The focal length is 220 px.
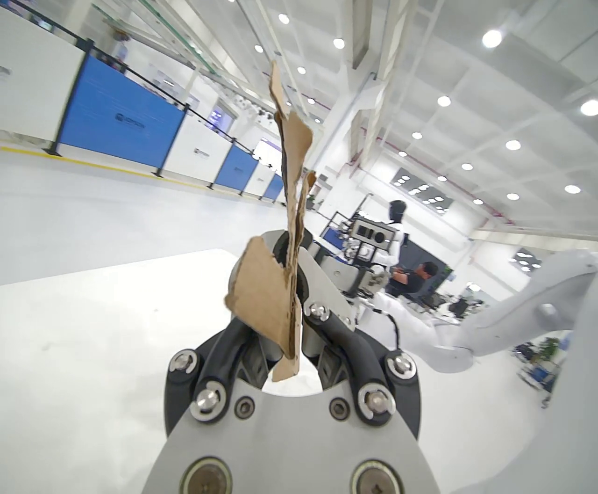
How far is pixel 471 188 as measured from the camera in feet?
20.485

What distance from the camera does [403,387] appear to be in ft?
0.219

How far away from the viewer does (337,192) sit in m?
7.174

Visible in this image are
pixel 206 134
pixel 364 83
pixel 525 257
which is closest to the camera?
pixel 206 134

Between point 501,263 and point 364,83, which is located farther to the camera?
point 501,263

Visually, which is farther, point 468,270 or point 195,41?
point 468,270

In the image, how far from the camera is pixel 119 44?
12.956 ft

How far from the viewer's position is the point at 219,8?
4.416 m

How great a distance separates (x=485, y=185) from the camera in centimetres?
581.7

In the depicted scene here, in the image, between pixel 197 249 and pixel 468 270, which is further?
pixel 468 270

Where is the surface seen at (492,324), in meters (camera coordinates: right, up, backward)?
(0.396, -0.140, -0.418)

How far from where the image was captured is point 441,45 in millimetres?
3348

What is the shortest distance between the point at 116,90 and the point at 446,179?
7757 mm

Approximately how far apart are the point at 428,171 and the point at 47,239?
813.1cm

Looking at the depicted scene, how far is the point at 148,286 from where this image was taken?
477 mm

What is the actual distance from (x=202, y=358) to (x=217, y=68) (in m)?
7.440

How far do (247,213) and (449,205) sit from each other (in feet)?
19.650

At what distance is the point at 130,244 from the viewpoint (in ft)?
5.488

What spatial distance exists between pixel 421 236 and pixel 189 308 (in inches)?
295.67

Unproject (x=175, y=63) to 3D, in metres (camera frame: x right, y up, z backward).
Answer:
(-2.578, 4.223, -4.728)

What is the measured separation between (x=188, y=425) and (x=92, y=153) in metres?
3.787

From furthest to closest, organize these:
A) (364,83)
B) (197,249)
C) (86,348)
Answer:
(364,83) > (197,249) > (86,348)

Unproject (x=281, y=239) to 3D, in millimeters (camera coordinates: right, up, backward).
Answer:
(-5, 7, -125)
